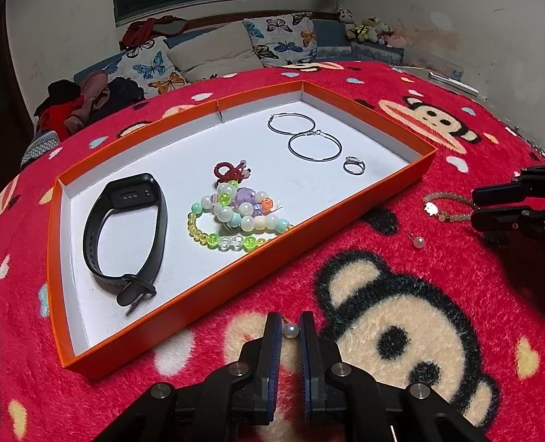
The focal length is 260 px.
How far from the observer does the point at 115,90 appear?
3.967 ft

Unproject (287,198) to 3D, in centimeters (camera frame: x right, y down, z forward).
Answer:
(1.1, -1.8, 20.3)

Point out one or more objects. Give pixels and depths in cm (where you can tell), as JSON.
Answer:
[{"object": "red plush blanket", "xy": [437, 279], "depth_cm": 15.0}, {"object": "small red charm", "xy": [230, 169], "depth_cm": 21.9}, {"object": "orange tray", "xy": [250, 263], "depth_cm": 13.2}, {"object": "colourful bead bracelet", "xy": [233, 221]}, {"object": "black fitness band", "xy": [125, 229]}, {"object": "silver ring", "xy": [353, 166]}]

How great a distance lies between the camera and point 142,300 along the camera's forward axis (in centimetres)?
14.6

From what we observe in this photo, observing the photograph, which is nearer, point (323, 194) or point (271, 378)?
point (271, 378)

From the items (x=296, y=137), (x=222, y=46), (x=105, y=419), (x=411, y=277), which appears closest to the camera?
(x=105, y=419)

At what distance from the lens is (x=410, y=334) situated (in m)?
0.13

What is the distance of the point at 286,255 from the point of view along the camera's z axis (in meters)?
0.15

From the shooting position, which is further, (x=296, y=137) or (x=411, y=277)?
(x=296, y=137)

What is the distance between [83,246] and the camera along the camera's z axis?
0.15 m

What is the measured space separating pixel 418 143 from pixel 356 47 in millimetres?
2614

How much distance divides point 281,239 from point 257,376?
77 mm

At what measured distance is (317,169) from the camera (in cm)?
22.8

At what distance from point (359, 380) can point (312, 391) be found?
0.02 metres

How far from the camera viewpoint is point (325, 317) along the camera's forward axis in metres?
0.14

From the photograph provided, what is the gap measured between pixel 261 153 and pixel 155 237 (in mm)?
135

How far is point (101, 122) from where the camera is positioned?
384mm

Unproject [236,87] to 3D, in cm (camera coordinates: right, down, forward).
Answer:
(-6.6, -23.9, 40.7)
